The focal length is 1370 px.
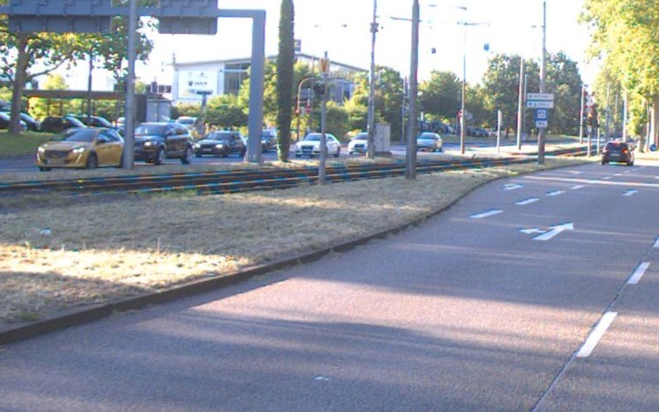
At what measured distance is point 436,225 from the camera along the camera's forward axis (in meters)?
24.3

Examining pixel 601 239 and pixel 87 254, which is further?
pixel 601 239

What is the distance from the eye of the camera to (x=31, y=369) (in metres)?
8.89

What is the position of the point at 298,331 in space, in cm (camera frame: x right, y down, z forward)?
(-23, 93, 1091)

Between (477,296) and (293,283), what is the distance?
1.91 m

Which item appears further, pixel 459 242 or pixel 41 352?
pixel 459 242

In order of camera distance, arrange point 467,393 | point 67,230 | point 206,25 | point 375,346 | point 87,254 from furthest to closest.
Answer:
point 206,25 → point 67,230 → point 87,254 → point 375,346 → point 467,393

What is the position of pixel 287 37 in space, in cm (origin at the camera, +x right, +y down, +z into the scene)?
(-171, -666, 5751)

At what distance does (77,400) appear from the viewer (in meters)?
7.97

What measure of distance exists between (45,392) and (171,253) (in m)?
7.66

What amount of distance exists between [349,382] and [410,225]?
14.8 m

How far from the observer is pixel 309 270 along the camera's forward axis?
51.6 feet

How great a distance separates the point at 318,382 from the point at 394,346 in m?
1.47

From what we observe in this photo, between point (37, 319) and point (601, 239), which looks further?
point (601, 239)

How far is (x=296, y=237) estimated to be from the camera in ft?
59.8

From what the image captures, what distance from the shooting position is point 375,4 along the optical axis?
237ft

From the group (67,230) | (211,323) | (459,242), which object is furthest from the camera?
(459,242)

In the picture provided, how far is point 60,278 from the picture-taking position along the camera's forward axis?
12537 mm

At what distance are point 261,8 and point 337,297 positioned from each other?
42.0 m

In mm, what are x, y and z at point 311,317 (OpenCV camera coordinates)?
(-145, 886, 11661)

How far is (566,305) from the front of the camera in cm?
1309

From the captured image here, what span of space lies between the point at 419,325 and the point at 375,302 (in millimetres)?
1574

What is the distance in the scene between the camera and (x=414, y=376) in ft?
29.4
